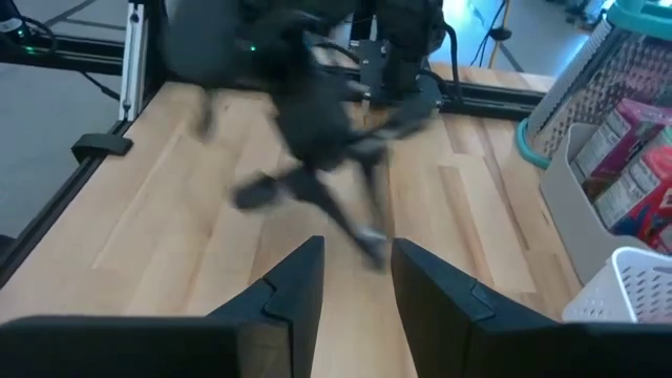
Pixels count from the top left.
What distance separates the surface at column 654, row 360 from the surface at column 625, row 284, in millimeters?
329
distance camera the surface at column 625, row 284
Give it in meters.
0.280
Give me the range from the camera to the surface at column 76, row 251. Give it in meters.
0.304
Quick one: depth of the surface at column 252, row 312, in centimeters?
6.0
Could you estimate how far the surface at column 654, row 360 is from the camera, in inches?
1.4
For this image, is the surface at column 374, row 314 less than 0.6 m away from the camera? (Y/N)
Y
